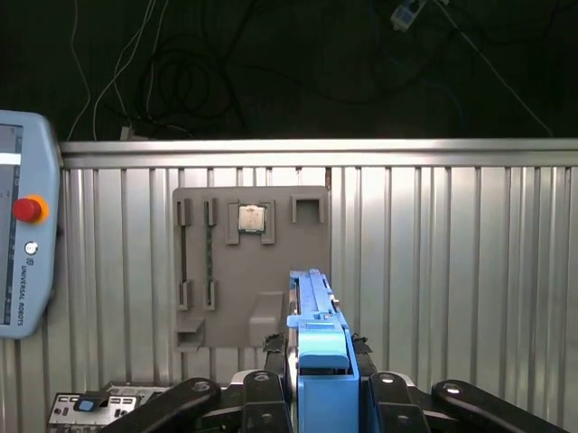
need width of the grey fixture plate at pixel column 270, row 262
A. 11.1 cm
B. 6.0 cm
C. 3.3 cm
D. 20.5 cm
D
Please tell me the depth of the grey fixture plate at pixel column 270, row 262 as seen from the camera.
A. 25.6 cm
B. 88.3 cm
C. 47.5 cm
C
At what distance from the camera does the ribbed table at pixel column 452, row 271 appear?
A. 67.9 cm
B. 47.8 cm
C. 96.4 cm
B
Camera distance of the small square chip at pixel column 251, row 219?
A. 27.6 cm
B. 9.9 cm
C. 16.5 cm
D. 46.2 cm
D
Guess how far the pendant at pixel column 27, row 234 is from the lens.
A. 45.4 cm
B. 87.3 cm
A
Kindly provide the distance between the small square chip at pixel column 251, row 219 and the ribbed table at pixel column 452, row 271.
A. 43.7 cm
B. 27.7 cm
B
